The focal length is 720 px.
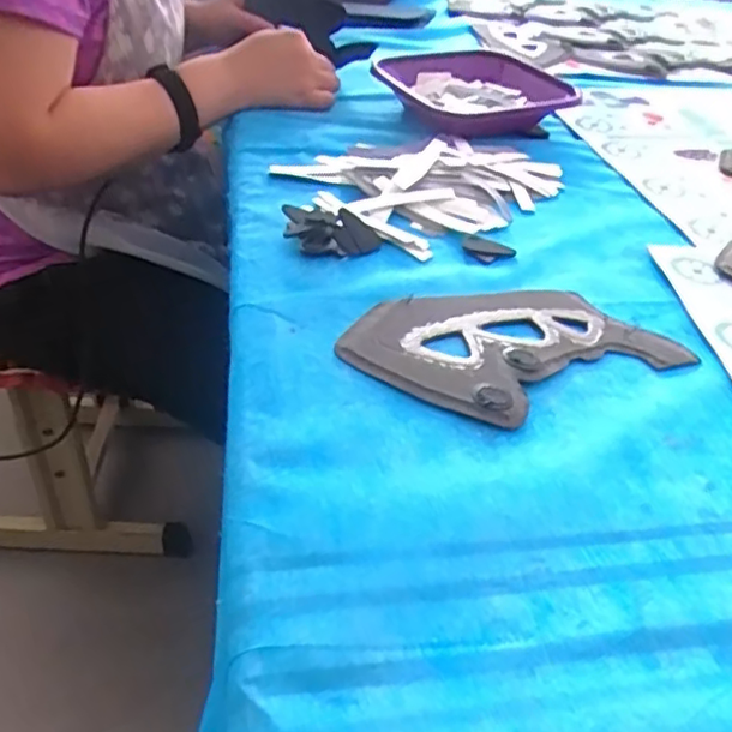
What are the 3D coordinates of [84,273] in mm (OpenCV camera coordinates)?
(-309, -102, 794)

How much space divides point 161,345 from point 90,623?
23.20 inches

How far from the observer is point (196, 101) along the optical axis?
0.773 m

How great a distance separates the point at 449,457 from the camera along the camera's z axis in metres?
0.391

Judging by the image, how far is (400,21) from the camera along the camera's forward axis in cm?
97.5

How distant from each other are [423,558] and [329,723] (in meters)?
0.088

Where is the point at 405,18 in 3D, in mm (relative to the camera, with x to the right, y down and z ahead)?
(53, -474, 986)

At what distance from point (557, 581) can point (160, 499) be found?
1073 millimetres

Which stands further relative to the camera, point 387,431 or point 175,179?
point 175,179

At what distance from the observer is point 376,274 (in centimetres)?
52.3

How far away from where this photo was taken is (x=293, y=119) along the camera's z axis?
0.720 m

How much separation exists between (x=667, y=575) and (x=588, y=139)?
0.536 m

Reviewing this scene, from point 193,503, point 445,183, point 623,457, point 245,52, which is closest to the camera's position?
point 623,457

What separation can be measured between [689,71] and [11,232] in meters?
0.857

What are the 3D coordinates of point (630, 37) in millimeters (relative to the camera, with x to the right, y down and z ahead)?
(386, -478, 1053)

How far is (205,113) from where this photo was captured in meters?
0.798

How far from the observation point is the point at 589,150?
0.728m

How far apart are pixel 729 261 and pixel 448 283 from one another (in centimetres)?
22.7

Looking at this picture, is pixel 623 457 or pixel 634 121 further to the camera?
pixel 634 121

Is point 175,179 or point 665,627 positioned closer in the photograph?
point 665,627

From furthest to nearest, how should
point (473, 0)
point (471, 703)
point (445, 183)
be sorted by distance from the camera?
1. point (473, 0)
2. point (445, 183)
3. point (471, 703)

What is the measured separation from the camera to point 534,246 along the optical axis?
57.3cm

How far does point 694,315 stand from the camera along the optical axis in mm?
511
